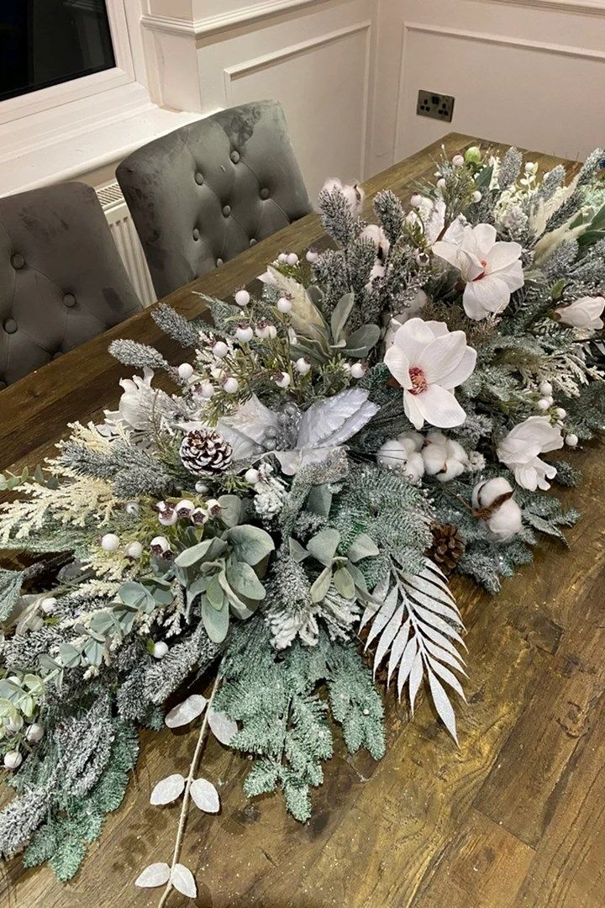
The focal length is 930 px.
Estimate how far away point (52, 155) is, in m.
2.340
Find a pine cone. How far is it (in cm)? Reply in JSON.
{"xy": [205, 451], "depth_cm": 112.9}
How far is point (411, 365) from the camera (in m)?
1.197
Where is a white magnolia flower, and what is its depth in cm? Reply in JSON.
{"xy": [430, 371], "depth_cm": 119.8}
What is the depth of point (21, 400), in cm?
154.0
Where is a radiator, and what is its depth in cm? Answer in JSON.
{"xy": [126, 240], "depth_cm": 246.6}
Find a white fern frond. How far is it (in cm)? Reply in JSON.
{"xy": [419, 635], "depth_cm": 117.8}
